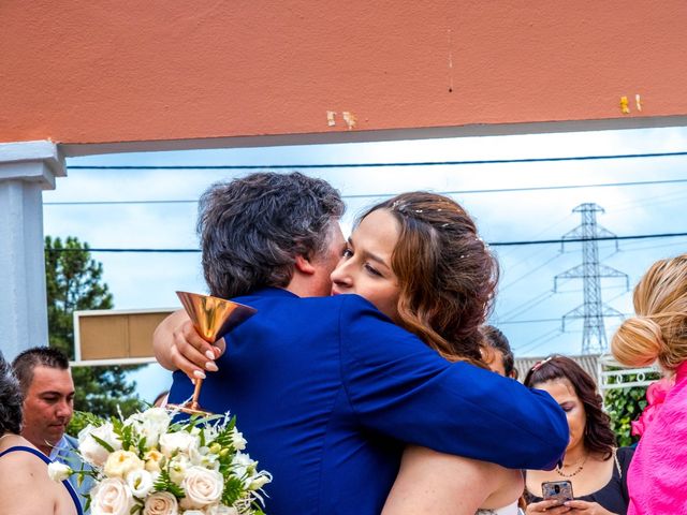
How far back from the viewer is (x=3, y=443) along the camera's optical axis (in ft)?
13.1

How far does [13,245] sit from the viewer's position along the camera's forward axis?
18.1 ft

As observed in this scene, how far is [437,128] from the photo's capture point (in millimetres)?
5551

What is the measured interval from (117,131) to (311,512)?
11.5 feet

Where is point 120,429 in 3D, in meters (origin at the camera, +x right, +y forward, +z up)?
(-0.50, 2.42, -0.39)

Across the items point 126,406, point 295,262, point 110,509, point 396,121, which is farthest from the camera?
point 126,406

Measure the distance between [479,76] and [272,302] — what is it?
126 inches

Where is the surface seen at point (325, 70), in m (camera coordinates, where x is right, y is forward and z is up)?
(-0.09, 5.54, 0.96)

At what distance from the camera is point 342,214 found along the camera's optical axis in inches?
117

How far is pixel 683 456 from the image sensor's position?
10.7ft

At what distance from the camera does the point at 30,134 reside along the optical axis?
551cm

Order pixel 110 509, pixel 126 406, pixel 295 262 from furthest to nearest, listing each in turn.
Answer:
pixel 126 406, pixel 295 262, pixel 110 509

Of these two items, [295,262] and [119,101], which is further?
[119,101]

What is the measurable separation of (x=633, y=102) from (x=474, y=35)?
889 mm

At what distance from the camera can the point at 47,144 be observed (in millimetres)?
5434

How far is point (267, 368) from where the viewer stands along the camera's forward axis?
254 cm

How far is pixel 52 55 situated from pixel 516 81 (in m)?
2.41

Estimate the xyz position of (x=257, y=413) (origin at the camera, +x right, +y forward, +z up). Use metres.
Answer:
(-0.20, 2.54, -0.37)

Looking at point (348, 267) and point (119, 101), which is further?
point (119, 101)

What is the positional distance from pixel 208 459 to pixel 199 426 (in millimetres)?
152

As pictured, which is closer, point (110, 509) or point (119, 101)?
point (110, 509)

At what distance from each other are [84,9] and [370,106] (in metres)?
1.58

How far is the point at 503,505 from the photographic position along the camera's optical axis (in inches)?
104
